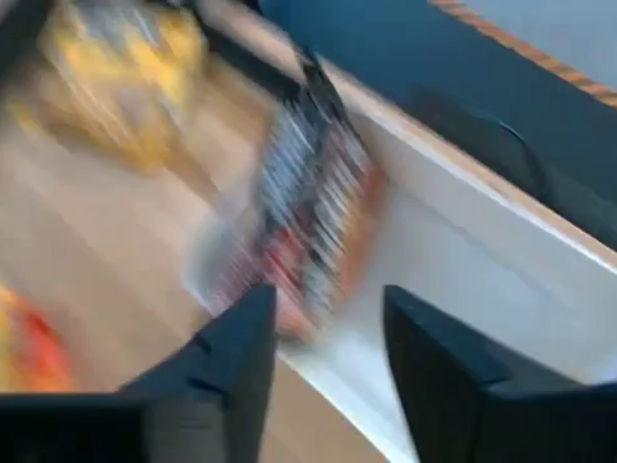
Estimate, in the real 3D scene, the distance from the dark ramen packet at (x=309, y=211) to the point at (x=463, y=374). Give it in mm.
128 mm.

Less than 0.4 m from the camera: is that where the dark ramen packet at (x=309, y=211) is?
Yep.

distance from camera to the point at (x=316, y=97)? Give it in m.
0.194 m.

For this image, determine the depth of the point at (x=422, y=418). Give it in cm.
8.1 cm.

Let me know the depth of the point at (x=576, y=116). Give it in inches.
10.8 in.

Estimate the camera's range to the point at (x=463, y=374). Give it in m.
0.065 m.

